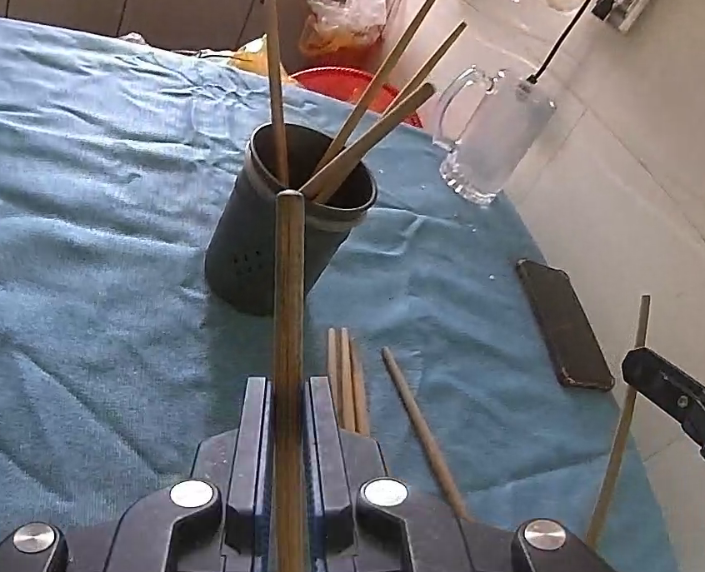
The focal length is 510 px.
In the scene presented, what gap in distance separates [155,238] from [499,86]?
0.411 m

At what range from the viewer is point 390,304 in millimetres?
399

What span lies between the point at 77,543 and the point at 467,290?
0.428 metres

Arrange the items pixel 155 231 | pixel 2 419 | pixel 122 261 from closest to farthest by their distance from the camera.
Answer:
pixel 2 419 → pixel 122 261 → pixel 155 231

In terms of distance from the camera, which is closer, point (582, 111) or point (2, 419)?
point (2, 419)

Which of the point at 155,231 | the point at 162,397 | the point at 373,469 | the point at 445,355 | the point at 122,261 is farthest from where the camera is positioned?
the point at 445,355

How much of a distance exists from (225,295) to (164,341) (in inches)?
2.14

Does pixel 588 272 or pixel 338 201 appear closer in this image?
pixel 338 201

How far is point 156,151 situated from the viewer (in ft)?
1.274

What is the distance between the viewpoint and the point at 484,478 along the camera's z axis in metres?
0.323

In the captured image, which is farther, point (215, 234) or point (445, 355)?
point (445, 355)

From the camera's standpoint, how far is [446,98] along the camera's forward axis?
0.563m

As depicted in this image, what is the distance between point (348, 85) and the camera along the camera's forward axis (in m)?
1.010

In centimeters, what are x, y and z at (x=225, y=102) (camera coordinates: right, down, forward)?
(-12.9, -18.9, 49.4)

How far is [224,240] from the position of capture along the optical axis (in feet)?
0.996

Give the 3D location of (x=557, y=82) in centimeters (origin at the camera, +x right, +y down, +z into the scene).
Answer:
(33.6, -31.7, 72.6)

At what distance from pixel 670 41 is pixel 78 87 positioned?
2.352 feet

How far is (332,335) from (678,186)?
486 millimetres

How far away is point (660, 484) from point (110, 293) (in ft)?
1.987

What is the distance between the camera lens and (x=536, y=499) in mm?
328

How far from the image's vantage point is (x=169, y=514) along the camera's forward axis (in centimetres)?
6.8

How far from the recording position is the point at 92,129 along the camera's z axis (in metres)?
0.371

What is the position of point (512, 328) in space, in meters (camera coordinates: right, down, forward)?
(0.149, 0.040, 0.458)
